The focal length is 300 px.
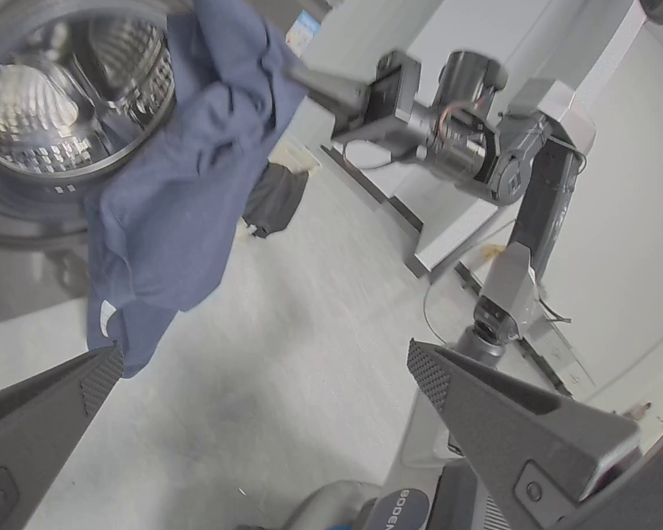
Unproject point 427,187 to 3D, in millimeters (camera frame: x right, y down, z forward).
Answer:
(915, -696, 2790)

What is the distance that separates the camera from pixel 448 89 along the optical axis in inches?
10.52

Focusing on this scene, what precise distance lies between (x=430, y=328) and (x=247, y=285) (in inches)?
45.56

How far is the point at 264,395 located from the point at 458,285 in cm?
234.2

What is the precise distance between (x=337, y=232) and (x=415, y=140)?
1459 mm

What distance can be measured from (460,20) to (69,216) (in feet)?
9.509

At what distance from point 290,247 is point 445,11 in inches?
93.47

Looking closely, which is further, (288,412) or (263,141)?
(288,412)

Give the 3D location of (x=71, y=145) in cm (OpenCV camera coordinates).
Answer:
(-54.5, -23.3, 45.2)

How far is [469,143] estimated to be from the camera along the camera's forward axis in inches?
11.12

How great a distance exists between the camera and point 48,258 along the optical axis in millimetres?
355

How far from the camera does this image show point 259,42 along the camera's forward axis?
0.178 m

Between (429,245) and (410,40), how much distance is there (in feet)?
5.466

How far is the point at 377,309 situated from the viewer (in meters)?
1.472

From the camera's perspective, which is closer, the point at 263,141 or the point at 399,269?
the point at 263,141

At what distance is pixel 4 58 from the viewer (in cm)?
11.8

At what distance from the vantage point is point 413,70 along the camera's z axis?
0.205 metres

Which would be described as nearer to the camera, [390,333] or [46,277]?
[46,277]

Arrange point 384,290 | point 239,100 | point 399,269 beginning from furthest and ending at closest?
point 399,269 > point 384,290 > point 239,100

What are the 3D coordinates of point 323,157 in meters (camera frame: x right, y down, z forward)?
(-0.048, -0.948, 2.604)

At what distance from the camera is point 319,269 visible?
134.0 centimetres

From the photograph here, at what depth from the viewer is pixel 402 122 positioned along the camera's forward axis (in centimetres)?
21.4

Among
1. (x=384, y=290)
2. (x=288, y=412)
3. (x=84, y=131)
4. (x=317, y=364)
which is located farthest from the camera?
(x=384, y=290)
